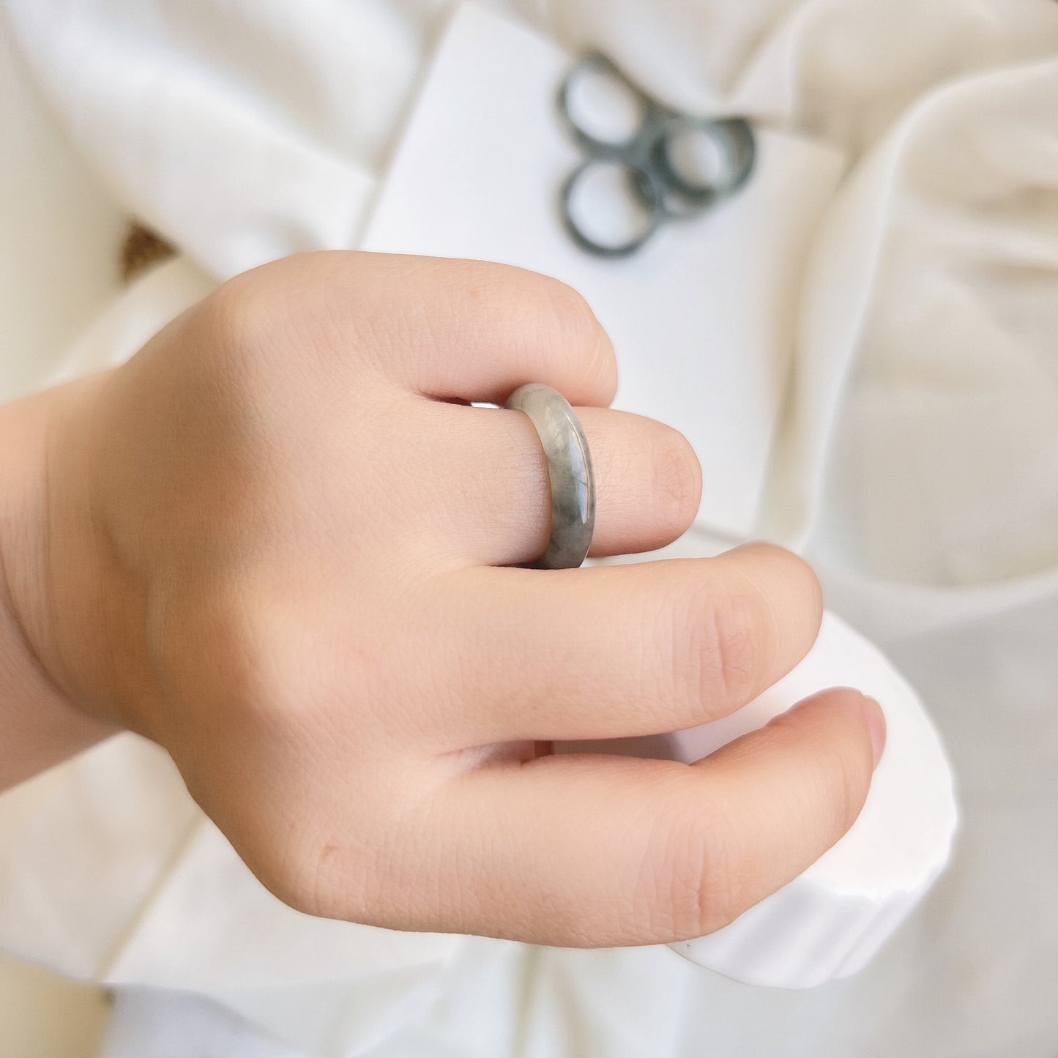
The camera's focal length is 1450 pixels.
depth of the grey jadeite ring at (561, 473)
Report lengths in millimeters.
166
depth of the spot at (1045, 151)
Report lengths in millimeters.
230
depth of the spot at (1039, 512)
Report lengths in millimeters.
230
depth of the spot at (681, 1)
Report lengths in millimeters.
243
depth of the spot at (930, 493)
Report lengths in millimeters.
244
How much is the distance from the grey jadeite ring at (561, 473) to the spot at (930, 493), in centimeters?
10.1
